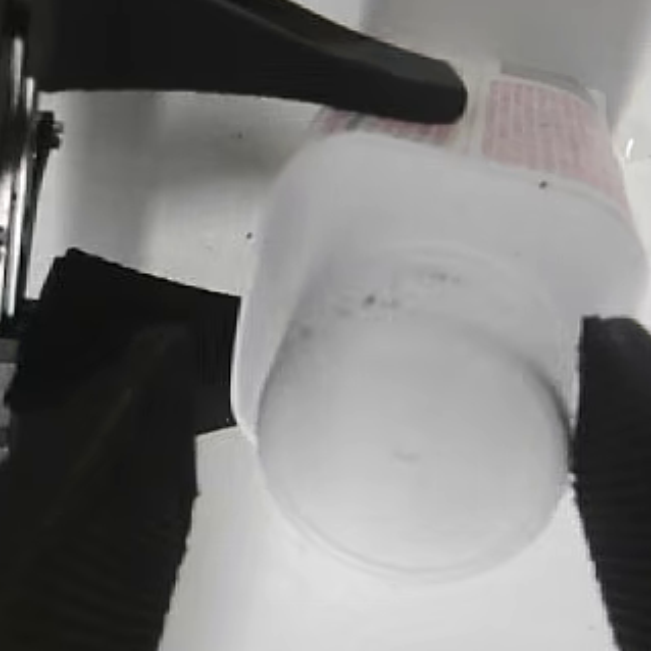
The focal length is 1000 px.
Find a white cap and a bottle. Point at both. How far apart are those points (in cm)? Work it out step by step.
White cap: pixel (413, 435), depth: about 11.9 cm
Bottle: pixel (435, 264), depth: about 12.9 cm
Gap in the image plane: about 2.0 cm
Depth gap = 12.9 - 11.9 = 1.0 cm
Straight-line distance = sqrt(gap in the image plane^2 + depth gap^2) = sqrt(2.0^2 + 1.0^2) = 2.2 cm
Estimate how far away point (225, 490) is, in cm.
29.0
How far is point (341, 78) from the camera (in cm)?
15.7
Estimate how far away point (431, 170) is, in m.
0.140
